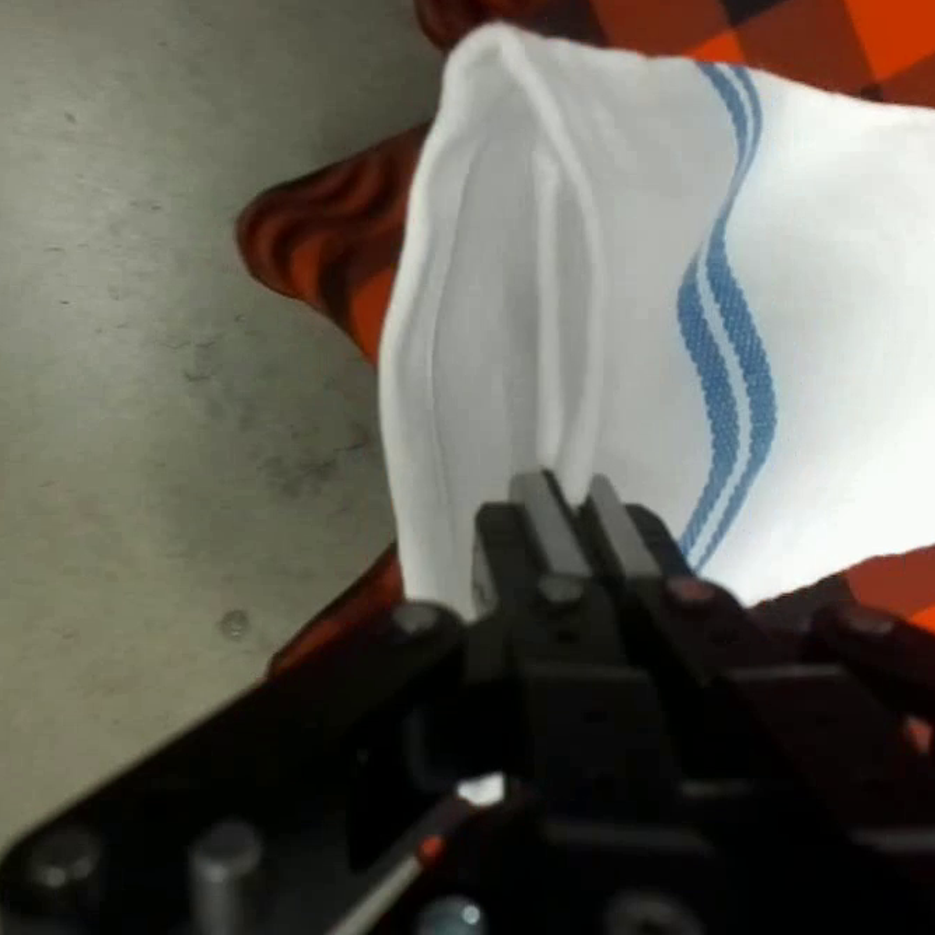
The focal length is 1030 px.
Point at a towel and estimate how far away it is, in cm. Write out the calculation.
Location: (837, 314)
Edges: (821, 93), (821, 575)
Span in pixels = 575 - 93 = 482 px
True span ~ 9.7 cm
Distance from the camera = focal length * true span / span in pixels = 1030 * 9.7 / 482 = 20.7 cm
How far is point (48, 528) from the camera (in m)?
1.14
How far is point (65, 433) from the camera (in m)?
1.11
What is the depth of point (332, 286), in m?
0.53
